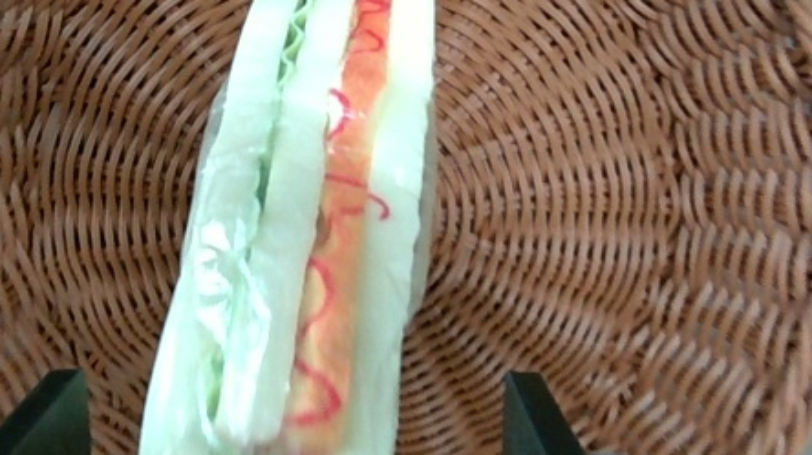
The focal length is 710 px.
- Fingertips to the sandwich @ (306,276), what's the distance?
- About 0.034 metres.
